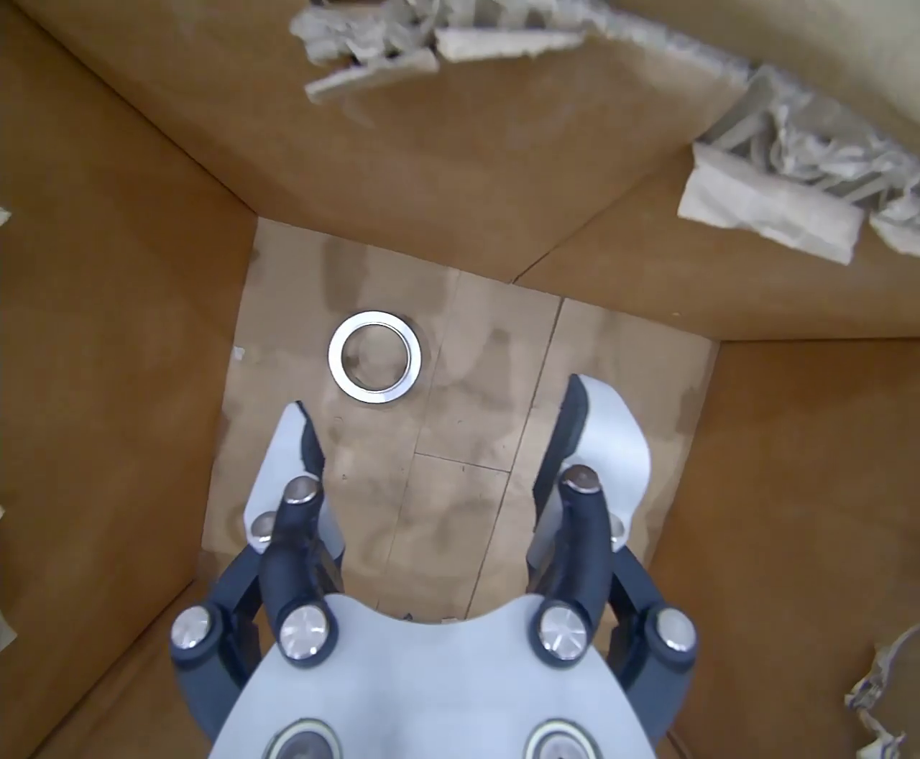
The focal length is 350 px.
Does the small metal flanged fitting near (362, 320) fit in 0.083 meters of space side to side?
Yes
